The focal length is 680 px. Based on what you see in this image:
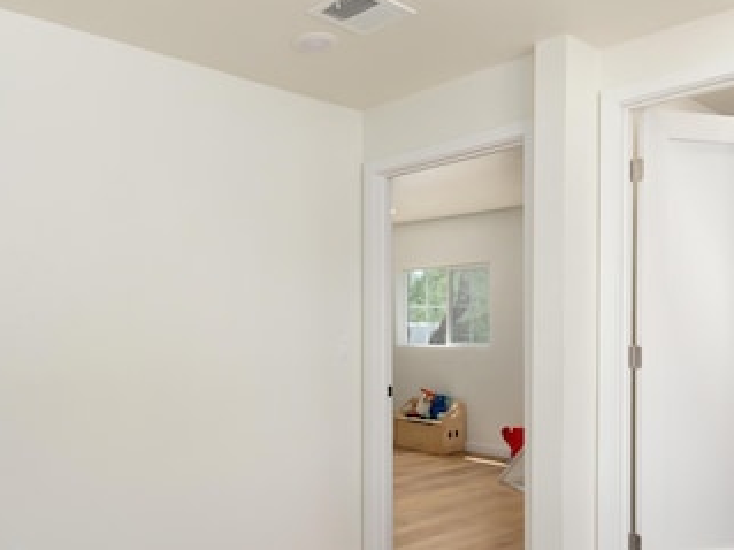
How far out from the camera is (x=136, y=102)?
2790 mm

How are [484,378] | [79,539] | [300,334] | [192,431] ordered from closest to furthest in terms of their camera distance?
[79,539] < [192,431] < [300,334] < [484,378]

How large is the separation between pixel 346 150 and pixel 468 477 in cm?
342

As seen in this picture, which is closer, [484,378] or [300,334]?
[300,334]

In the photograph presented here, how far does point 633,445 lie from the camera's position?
3210 mm

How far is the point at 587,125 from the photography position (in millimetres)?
3152

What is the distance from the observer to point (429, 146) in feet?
11.6

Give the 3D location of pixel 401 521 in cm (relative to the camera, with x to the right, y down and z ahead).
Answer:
(21, 166, 457)

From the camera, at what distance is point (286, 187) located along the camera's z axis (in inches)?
135

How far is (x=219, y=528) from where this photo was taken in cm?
298

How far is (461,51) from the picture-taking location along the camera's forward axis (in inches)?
122

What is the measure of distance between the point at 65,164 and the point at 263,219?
1031 millimetres

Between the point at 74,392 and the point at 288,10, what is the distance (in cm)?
166

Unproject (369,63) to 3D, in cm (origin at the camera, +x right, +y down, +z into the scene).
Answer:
(-1, -93, 314)

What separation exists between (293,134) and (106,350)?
1.49 meters

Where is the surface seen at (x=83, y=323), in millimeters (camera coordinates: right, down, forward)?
(-1120, 190, 2545)

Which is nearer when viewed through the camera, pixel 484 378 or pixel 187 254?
pixel 187 254

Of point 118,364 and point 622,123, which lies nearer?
point 118,364

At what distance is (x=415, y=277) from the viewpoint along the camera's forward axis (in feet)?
26.8

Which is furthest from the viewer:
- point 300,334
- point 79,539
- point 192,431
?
point 300,334

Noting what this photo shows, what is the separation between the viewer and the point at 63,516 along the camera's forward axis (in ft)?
7.95

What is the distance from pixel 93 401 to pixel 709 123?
9.70 ft

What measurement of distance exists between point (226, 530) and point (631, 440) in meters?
1.86
